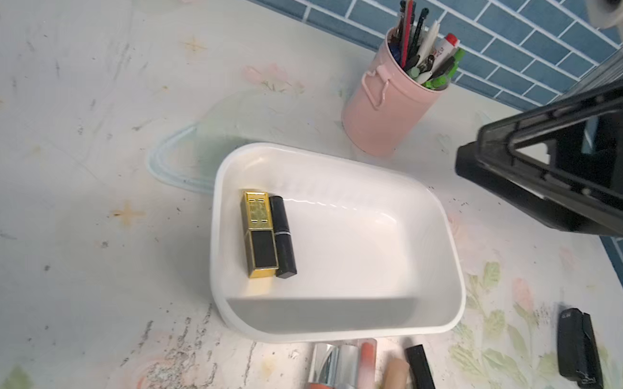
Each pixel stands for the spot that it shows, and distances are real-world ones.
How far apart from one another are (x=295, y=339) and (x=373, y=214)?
20.0cm

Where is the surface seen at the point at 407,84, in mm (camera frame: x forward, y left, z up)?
(357, -109, 112)

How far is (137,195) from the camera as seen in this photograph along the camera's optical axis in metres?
0.305

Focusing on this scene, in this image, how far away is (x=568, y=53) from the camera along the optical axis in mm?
626

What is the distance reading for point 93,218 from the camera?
0.284m

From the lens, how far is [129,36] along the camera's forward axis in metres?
0.386

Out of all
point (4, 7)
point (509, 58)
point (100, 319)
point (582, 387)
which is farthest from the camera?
point (509, 58)

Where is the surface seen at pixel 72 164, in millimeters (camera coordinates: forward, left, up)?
(299, 197, 21)

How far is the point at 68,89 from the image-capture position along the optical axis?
33.2cm

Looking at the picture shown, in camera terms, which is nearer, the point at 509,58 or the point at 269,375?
the point at 269,375

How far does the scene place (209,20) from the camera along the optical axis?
1.454 ft

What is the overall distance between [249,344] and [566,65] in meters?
0.803

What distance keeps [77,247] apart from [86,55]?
0.189 m

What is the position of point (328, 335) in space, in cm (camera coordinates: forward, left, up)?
(23.9, -1.4, -10.3)

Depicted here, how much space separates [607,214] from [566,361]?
1.318 feet

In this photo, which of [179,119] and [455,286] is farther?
[179,119]

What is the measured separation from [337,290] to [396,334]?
8.6 centimetres

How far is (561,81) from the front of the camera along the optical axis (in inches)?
26.95

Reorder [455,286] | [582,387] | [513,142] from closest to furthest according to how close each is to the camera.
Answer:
[513,142] → [455,286] → [582,387]

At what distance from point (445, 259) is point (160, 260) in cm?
27.8

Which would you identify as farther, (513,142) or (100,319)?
(100,319)

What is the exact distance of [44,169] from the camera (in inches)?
11.42

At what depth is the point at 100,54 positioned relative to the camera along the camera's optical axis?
363 millimetres
